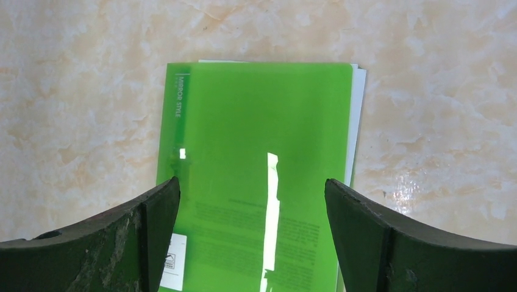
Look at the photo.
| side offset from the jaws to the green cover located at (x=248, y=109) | Left 9 mm. |
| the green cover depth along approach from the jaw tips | 171 mm. |
